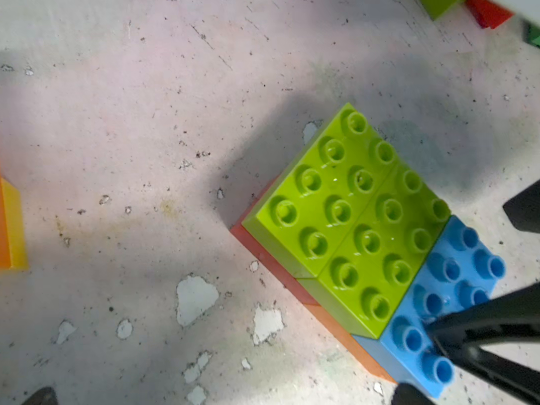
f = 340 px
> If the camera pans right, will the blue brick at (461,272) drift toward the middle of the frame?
yes
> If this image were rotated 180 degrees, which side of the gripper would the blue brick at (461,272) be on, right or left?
left
